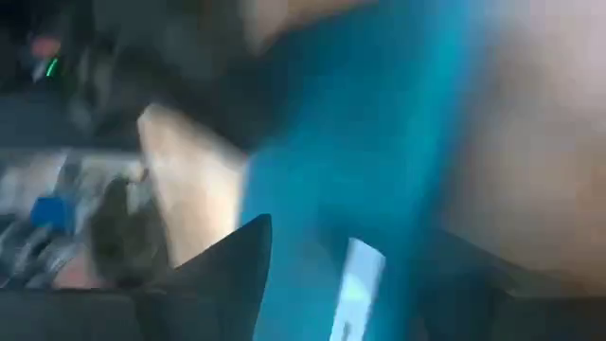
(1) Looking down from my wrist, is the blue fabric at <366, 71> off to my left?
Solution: no
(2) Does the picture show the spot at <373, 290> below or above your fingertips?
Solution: below
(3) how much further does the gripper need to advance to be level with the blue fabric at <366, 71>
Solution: 22 millimetres
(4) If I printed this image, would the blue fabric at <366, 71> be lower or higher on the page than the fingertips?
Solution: higher
